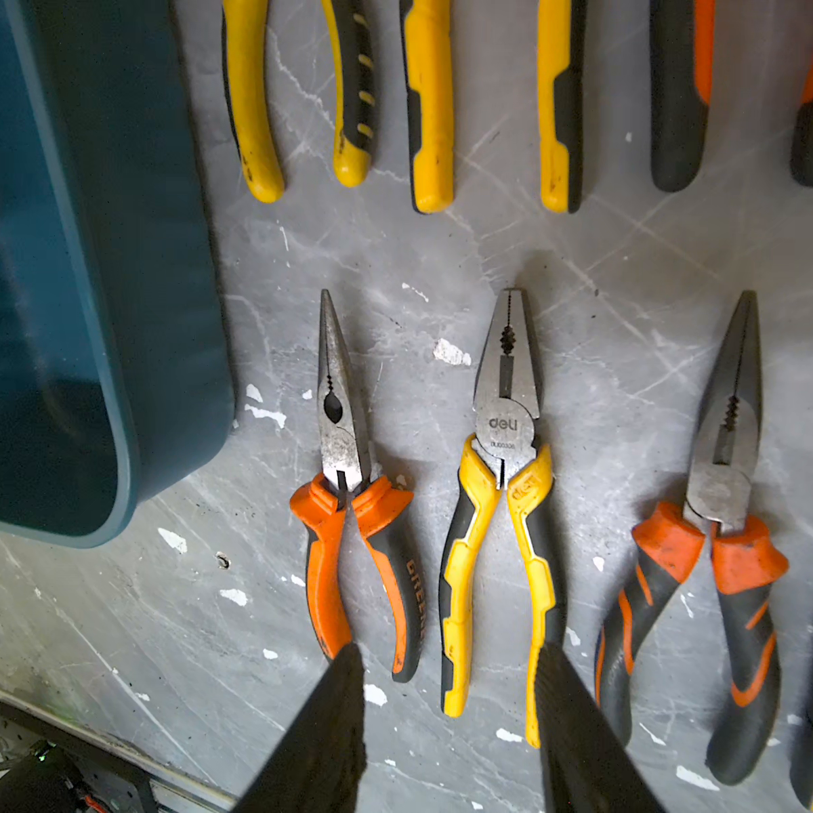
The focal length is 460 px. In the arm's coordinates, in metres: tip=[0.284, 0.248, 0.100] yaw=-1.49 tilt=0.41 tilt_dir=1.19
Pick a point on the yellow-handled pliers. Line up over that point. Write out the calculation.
Yellow-handled pliers: at (505, 459)
Where the gripper would land: (521, 502)
Error right in the picture ≈ -0.007 m
Error up in the picture ≈ 0.014 m
Picture right, in the arm's axes = (cos(yaw), sin(yaw)) = (cos(-1.49), sin(-1.49)) = (0.081, -0.997)
Picture up, in the arm's axes = (-sin(yaw), cos(yaw)) = (0.997, 0.081)
Move = error right × picture right + error up × picture up = -0.007 × (0.081, -0.997) + 0.014 × (0.997, 0.081) = (0.013, 0.008) m
Target = tip + move = (0.284, 0.248) + (0.013, 0.008) = (0.297, 0.256) m
Length of the move = √(0.013² + 0.008²) = 0.015 m
Lined up to begin with (within 0.02 m)? 0.015 < 0.02, so yes
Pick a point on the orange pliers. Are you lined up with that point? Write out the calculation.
Orange pliers: at (338, 489)
Where the gripper would land: (521, 502)
Error right in the picture ≈ -0.077 m
Error up in the picture ≈ -0.010 m (measured parallel to the ground, though from here the point appears above the landing spot)
Picture right, in the arm's axes = (cos(yaw), sin(yaw)) = (cos(-1.49), sin(-1.49)) = (0.081, -0.997)
Picture up, in the arm's axes = (-sin(yaw), cos(yaw)) = (0.997, 0.081)
Move = error right × picture right + error up × picture up = -0.077 × (0.081, -0.997) + (-0.010) × (0.997, 0.081) = (-0.016, 0.076) m
Target = tip + move = (0.284, 0.248) + (-0.016, 0.076) = (0.268, 0.324) m
Length of the move = √((-0.016)² + 0.076²) = 0.078 m
Lined up (within 0.02 m)? 0.078 ≥ 0.02, so no
